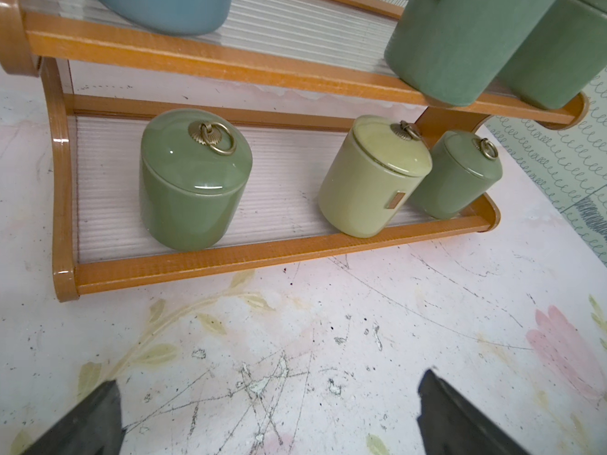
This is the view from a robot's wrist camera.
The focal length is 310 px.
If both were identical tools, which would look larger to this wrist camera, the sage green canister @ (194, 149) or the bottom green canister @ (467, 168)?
the sage green canister
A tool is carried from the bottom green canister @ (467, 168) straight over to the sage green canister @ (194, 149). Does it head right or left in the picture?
left
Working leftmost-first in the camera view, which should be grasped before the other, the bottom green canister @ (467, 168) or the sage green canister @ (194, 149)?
the sage green canister
